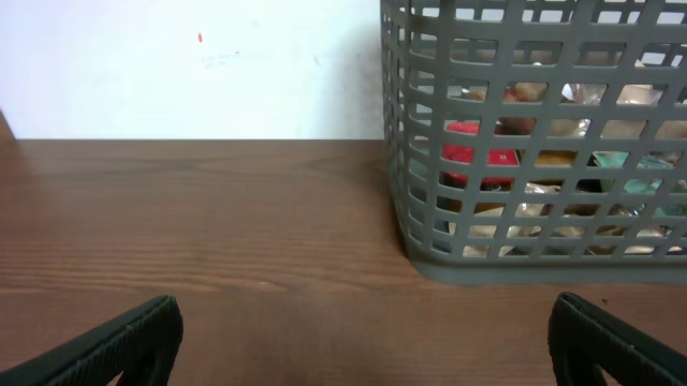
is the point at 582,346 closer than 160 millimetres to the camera Yes.
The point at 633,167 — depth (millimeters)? 242 millimetres.
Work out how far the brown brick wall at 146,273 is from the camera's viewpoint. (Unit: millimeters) Can't see any brown brick wall.
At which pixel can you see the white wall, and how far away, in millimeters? 194,64, 552 millimetres
